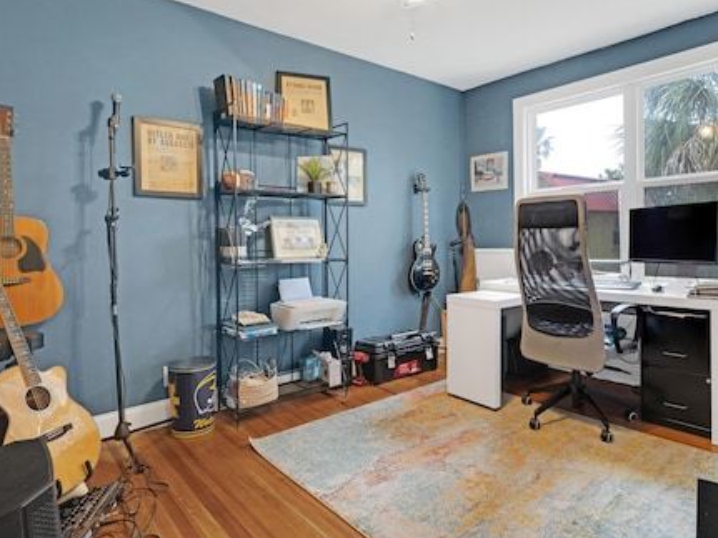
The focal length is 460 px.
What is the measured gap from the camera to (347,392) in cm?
329

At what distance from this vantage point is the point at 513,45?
10.9ft

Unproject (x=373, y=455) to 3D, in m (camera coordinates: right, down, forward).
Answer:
(0.09, 0.93, 2.37)

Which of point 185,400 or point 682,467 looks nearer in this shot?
point 682,467

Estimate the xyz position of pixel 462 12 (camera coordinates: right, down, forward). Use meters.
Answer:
(0.68, -1.68, 2.84)

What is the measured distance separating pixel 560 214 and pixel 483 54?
1.92m

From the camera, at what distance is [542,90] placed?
3706mm

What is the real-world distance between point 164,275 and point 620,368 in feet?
10.3

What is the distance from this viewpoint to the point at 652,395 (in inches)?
96.2

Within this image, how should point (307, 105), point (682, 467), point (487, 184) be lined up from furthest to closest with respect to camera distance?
point (487, 184)
point (307, 105)
point (682, 467)

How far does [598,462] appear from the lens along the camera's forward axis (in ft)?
6.90

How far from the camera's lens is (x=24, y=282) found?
8.01ft

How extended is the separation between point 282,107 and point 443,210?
1.94 m

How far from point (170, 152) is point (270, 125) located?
2.03ft

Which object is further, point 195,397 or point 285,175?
point 285,175

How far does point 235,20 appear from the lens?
3128mm

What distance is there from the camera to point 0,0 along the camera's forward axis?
2.50m

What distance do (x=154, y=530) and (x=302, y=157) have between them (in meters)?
2.40

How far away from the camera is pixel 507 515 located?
1783 mm

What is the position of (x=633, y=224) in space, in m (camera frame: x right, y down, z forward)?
(1.84, -0.30, 2.81)

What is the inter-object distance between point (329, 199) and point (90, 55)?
63.6 inches

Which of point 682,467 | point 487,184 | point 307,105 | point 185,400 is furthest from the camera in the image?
point 487,184

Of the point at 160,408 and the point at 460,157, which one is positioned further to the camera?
the point at 460,157
